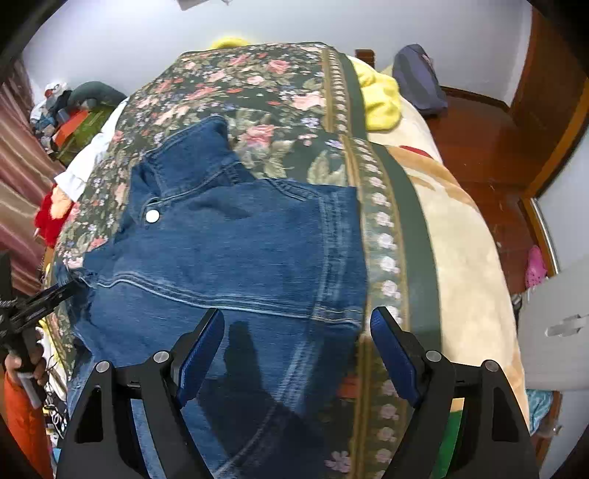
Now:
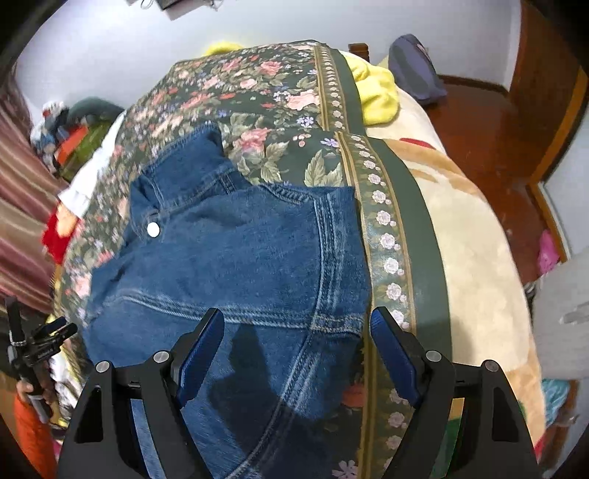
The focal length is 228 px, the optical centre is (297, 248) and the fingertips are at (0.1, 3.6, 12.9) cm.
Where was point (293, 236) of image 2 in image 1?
[298, 231]
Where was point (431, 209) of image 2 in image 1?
[428, 214]
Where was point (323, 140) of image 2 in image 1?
[328, 141]
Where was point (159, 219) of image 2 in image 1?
[160, 206]
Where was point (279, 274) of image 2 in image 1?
[283, 266]
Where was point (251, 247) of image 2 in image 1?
[256, 239]
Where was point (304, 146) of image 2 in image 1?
[310, 146]
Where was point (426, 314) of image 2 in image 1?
[419, 313]
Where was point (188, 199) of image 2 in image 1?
[191, 188]
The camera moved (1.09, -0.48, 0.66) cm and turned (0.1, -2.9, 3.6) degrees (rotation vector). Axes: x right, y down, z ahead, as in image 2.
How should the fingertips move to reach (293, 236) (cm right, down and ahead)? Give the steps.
Match in image 1: (298, 231)
Lens distortion: small
Corrected for the turn = (298, 231) rotated by (-0.1, 2.9, -3.6) degrees = (308, 231)
Parallax in x = 308 - 293 = 15 px
Pixels from centre = 308 - 297 = 11 px
Depth = (focal length * move right - pixels from centre * move ahead) / parallax = (228 * 1.09 - 11 * 0.66) / 15 = (248.52 - 7.26) / 15 = 241.26 / 15 = 16.1 cm
Right of the camera = (x - centre x) * depth / focal length = (293 - 297) * 16.1 / 228 = -0.3 cm
Down from the camera = (y - centre y) * depth / focal length = (236 - 248) * 16.1 / 228 = -0.8 cm
Offset = (right, down, depth) - fingertips = (-0.3, -0.8, 16.1) - (0.1, 3.6, 12.9) = (-0.4, -4.4, 3.2) cm
Is that point where the fingertips would close? no
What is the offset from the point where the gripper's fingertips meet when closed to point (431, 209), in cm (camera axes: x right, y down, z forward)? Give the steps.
Match in image 1: (428, 214)
Lens distortion: noticeable, but triangulation still works here
Corrected for the turn = (428, 214) rotated by (-0.1, 2.9, -3.6) degrees = (441, 205)
Parallax in x = 441 - 431 = 10 px
Pixels from centre = 441 - 297 = 144 px
Depth = (focal length * move right - pixels from centre * move ahead) / parallax = (228 * 1.09 - 144 * 0.66) / 10 = (248.52 - 95.04) / 10 = 153.48 / 10 = 15.3 cm
Right of the camera: about 10.4 cm
Down from the camera: about -3.1 cm
Offset = (right, down, depth) - fingertips = (10.4, -3.1, 15.3) - (0.1, 3.6, 12.9) = (10.3, -6.7, 2.4) cm
Is that point where the fingertips would close? no
